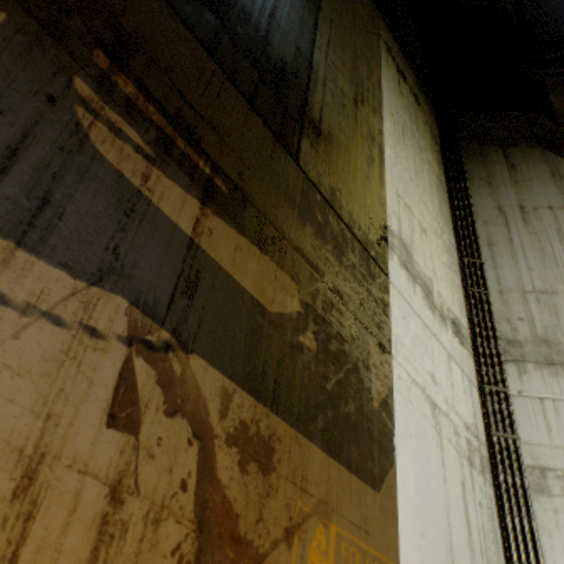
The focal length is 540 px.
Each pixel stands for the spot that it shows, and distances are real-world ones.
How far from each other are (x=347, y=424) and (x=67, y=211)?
2097 millimetres

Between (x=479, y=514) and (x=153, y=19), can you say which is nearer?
(x=153, y=19)

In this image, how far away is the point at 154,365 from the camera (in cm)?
217

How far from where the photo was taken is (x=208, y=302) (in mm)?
2601

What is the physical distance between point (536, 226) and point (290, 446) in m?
6.45

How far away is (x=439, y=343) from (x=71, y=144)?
13.8 ft

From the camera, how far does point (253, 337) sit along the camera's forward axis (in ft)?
9.23

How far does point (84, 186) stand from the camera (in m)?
2.19

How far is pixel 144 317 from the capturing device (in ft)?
7.29

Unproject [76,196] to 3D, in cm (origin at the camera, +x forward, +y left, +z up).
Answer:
(214, 83, 34)

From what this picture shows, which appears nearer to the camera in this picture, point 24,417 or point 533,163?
point 24,417

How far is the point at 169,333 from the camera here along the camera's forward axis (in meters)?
2.31

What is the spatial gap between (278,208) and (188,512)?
206 centimetres

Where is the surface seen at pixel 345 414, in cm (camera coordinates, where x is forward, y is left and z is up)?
(334, -39, -82)

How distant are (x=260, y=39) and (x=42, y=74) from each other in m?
2.46

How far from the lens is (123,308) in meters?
2.14

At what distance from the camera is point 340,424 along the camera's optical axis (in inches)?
128

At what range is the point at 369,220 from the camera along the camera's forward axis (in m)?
4.93

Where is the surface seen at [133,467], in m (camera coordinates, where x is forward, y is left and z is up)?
(1.92, 0.54, -0.67)

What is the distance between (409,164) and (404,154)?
0.48 ft

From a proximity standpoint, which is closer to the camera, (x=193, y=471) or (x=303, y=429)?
(x=193, y=471)

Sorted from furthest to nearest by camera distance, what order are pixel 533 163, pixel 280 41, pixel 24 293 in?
pixel 533 163, pixel 280 41, pixel 24 293

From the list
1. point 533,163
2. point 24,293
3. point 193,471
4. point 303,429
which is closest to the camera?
point 24,293
